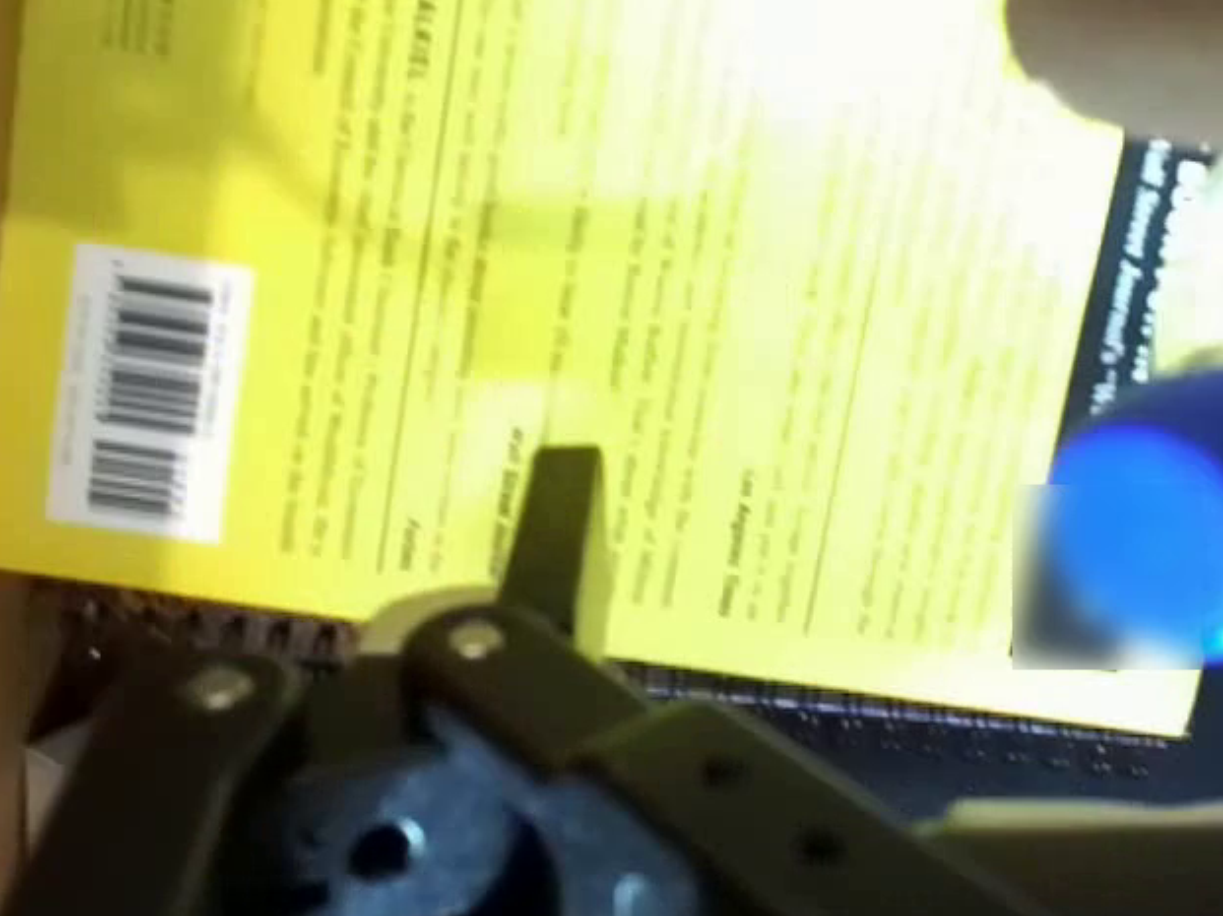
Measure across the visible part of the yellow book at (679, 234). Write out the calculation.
Real size ~ 17.5 cm
Edges: (13, 138), (1085, 294)
Apparent size = sqrt((1085 - 13)**2 + (294 - 138)**2) = 1083 px
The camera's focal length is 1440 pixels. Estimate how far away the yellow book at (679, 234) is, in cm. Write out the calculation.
Depth = focal length * real size / apparent size = 1440 * 17.5 / 1083 = 23.3 cm
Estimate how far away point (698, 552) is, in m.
0.250
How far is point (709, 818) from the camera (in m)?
0.088
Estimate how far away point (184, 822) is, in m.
0.093
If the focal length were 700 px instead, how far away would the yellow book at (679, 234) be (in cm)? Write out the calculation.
Depth = focal length * real size / apparent size = 700 * 17.5 / 1083 = 11.3 cm
